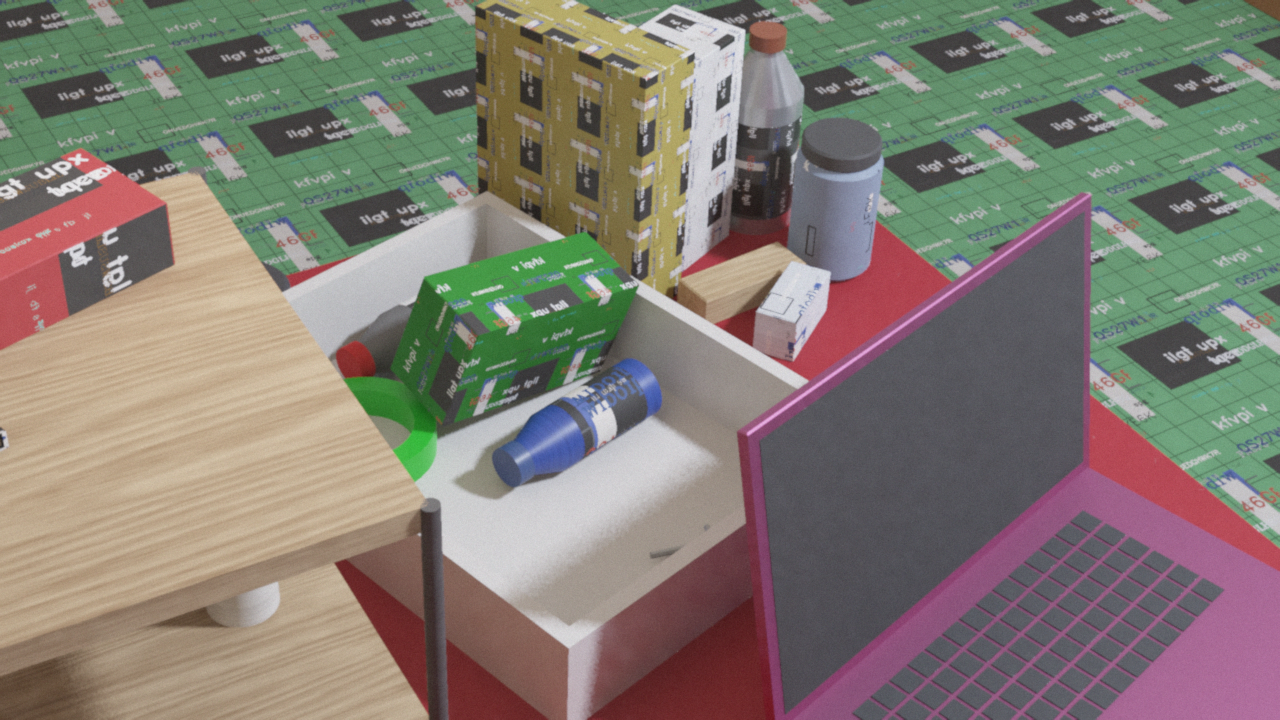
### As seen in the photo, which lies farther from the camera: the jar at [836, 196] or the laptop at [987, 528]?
the jar

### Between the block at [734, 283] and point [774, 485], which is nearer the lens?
point [774, 485]

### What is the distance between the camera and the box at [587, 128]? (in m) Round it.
1.4 metres

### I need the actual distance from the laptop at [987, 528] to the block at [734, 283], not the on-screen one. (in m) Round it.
0.3 metres

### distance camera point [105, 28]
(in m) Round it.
3.8 metres

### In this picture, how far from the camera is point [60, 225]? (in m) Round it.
1.0 metres

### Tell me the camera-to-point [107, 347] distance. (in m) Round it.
0.9 metres

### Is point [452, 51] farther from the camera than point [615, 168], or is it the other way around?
point [452, 51]

